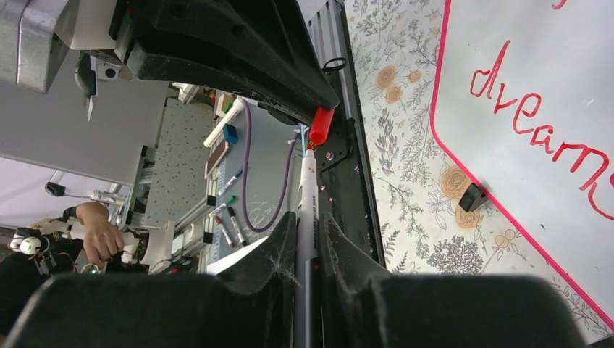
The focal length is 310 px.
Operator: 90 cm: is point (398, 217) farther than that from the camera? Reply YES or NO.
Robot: NO
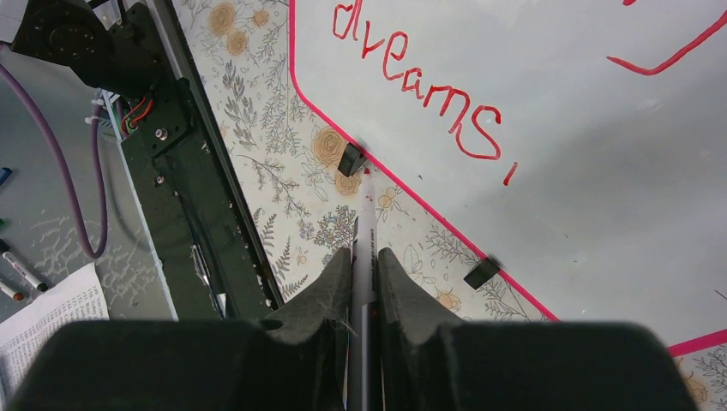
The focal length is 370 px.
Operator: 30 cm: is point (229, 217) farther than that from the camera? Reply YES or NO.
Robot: YES
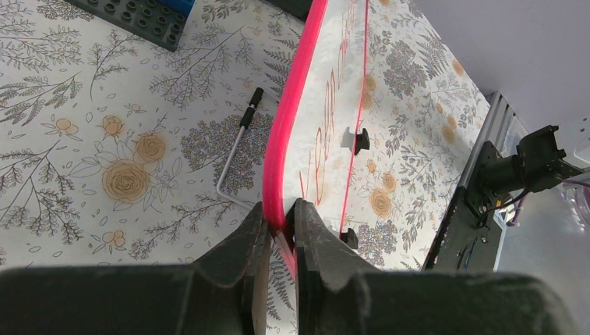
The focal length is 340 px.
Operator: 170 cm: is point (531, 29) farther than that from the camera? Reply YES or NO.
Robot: NO
